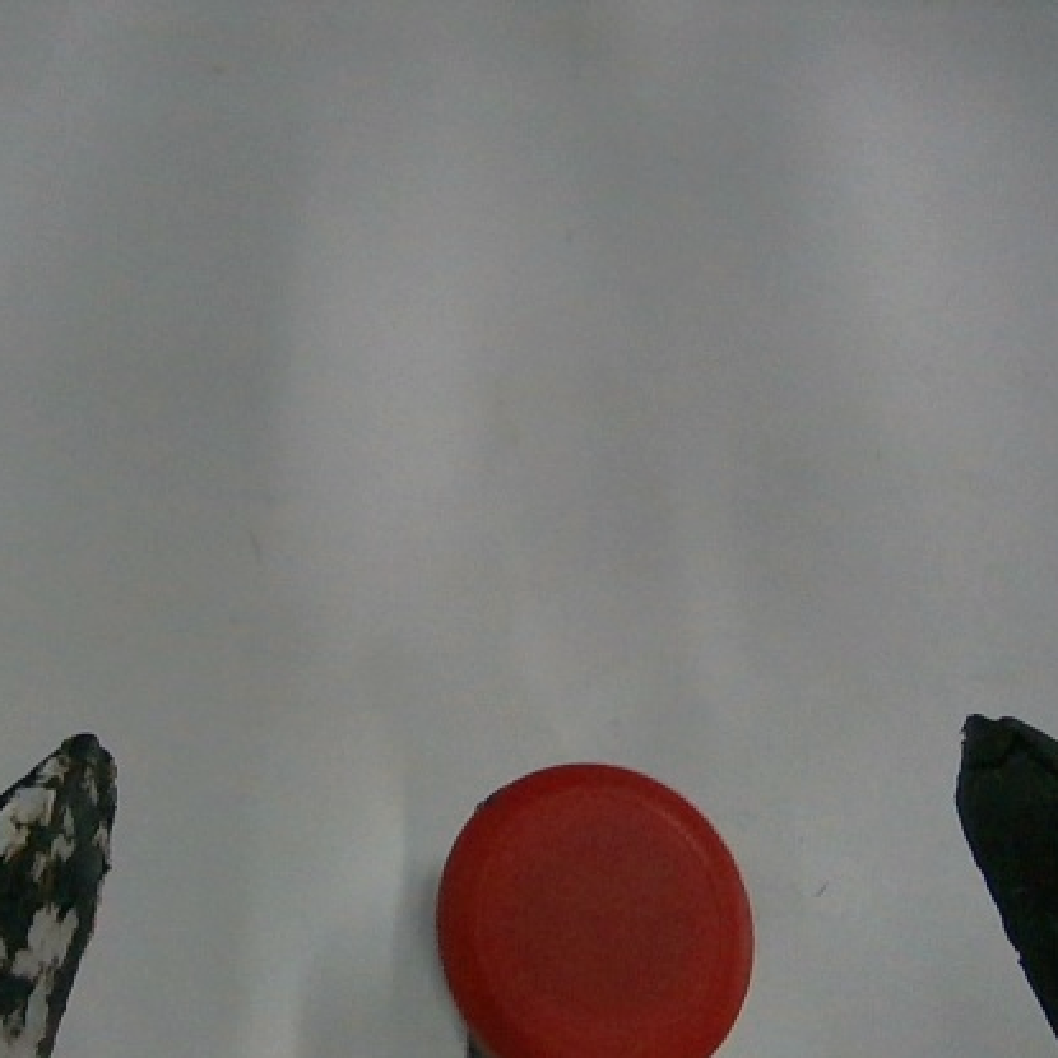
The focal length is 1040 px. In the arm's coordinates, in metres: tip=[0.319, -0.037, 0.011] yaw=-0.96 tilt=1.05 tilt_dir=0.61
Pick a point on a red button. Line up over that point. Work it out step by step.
Red button: pixel (595, 929)
Where the gripper would land: (529, 845)
Offset right in the picture ~ 0.008 m
Offset up in the picture ~ -0.010 m
Picture right, in the arm's axes = (cos(yaw), sin(yaw)) = (cos(-0.96), sin(-0.96)) = (0.574, -0.819)
Picture up, in the arm's axes = (-sin(yaw), cos(yaw)) = (0.819, 0.574)
Move = offset right * picture right + offset up * picture up = 0.008 * (0.574, -0.819) + (-0.010) * (0.819, 0.574) = (-0.004, -0.012) m
Target = tip + move = (0.319, -0.037) + (-0.004, -0.012) = (0.315, -0.049) m
Distance to move = sqrt((-0.004)**2 + (-0.012)**2) = 0.013 m
Lined up before moving (within 0.02 m)? 0.013 < 0.02, so yes
